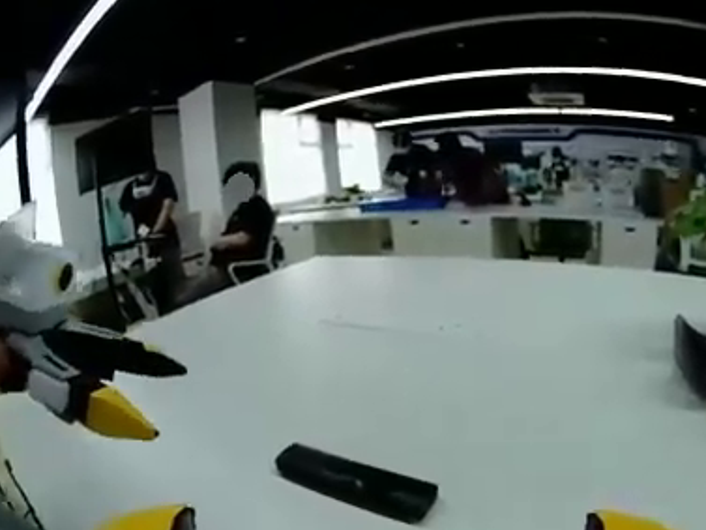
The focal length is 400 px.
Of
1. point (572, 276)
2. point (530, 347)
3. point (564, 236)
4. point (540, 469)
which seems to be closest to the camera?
point (540, 469)

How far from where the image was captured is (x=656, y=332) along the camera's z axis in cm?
50.4

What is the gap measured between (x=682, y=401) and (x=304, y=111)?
5747mm

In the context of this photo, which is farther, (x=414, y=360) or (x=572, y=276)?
(x=572, y=276)

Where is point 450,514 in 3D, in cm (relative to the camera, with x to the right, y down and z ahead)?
(7.3, 19.0, 25.3)

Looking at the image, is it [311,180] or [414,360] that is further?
[311,180]

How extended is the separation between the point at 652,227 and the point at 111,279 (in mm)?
3246

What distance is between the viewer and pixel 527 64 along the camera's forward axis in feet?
13.13

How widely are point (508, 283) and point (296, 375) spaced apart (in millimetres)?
555

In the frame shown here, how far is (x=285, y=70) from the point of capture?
4011 mm

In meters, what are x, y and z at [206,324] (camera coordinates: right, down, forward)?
(-0.314, 0.120, 0.798)

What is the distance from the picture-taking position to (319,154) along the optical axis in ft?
19.01

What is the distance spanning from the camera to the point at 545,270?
0.94 m

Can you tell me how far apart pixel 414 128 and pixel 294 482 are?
235.35 inches

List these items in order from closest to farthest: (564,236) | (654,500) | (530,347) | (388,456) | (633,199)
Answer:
(654,500), (388,456), (530,347), (633,199), (564,236)

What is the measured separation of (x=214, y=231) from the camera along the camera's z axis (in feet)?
13.54

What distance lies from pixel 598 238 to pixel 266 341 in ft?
8.49

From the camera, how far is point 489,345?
1.795 feet

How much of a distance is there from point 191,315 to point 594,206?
316.2 centimetres

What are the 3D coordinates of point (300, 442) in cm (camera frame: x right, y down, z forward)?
(-5.6, 18.0, 37.2)

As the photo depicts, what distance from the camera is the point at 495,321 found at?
0.64m

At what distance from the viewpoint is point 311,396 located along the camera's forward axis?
46.4cm
